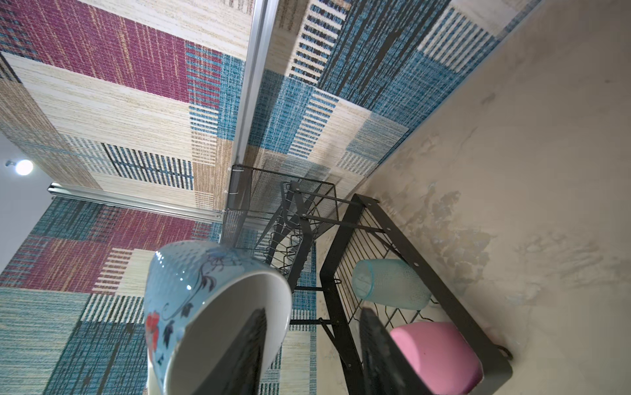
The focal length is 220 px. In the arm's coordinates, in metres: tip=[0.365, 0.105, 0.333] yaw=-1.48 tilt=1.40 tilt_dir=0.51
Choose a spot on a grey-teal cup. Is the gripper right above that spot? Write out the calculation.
Grey-teal cup: at (388, 284)
Spot straight below the gripper: right of the picture
Gap right in the picture ≈ -0.190 m
Gap up in the picture ≈ 0.096 m
Picture right, in the arm's axes = (cos(yaw), sin(yaw)) = (cos(-1.48), sin(-1.48)) = (0.091, -0.996)
Picture up, in the arm's axes = (-sin(yaw), cos(yaw)) = (0.996, 0.091)
Move = gap right × picture right + gap up × picture up = -0.190 × (0.091, -0.996) + 0.096 × (0.996, 0.091) = (0.078, 0.198) m
Goal = tip + move = (0.365, 0.105) + (0.078, 0.198) = (0.443, 0.303) m
Distance to move = √(0.078² + 0.198²) = 0.213 m
Lined up (within 0.02 m)? 0.213 ≥ 0.02, so no
